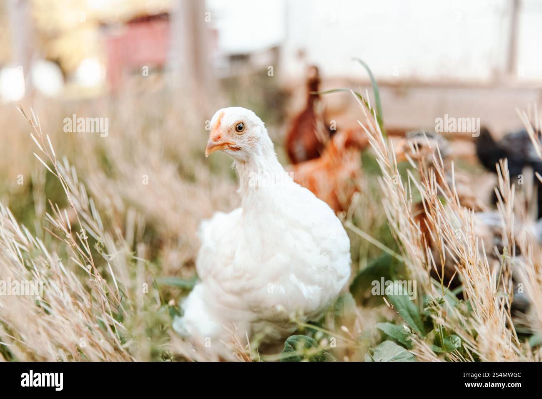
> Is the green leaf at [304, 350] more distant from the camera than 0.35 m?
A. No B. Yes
B
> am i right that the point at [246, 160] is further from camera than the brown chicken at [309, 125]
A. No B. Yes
A
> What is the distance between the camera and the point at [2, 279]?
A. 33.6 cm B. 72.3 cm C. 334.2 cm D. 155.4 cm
B
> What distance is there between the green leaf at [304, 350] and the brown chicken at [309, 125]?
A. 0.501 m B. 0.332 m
A
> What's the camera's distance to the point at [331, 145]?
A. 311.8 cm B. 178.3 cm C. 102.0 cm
C
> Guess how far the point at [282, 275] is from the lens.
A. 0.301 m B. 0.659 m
B
